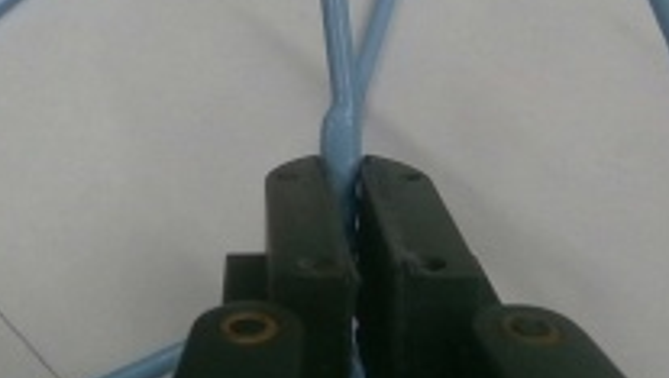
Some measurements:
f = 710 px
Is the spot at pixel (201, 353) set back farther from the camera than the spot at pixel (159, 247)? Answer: no
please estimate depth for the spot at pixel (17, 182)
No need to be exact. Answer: Somewhere near 154 mm.
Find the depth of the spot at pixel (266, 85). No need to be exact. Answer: The depth is 171 mm.
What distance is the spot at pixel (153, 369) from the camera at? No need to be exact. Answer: Estimated at 144 mm.
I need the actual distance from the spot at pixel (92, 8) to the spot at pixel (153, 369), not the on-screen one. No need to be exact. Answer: Around 91 mm, point to point.
